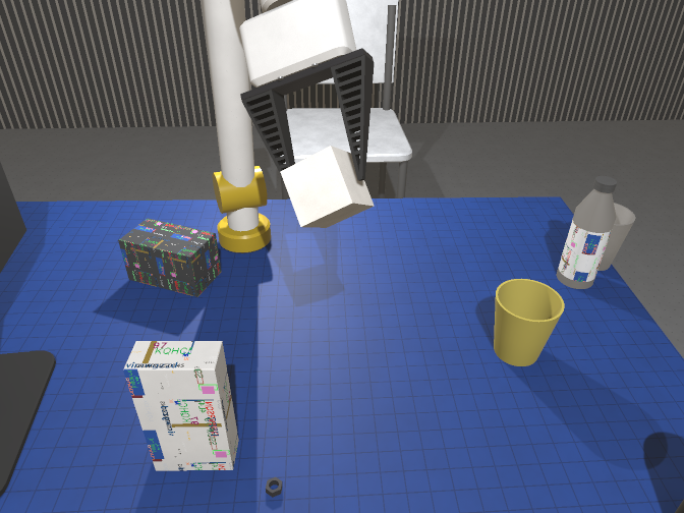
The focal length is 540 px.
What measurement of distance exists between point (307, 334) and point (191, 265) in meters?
0.199

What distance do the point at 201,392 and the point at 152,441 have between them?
0.095 m

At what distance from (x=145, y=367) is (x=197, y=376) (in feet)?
0.157

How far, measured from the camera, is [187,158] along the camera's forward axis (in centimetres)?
270.9

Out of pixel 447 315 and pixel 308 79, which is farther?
pixel 447 315

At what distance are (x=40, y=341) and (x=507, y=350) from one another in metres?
0.632

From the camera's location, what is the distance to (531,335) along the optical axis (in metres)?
0.672

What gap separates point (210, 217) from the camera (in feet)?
3.364

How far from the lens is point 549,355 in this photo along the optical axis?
73.4cm

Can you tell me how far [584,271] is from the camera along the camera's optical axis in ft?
2.735

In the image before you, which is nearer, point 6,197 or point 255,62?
point 255,62

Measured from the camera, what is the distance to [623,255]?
204.9 centimetres

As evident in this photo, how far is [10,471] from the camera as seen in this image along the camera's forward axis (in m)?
0.587

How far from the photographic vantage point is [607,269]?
89.9 centimetres

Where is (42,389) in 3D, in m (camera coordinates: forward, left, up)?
(0.676, 0.364, -0.162)

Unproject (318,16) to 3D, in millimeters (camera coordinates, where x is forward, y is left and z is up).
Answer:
(450, 19, 199)
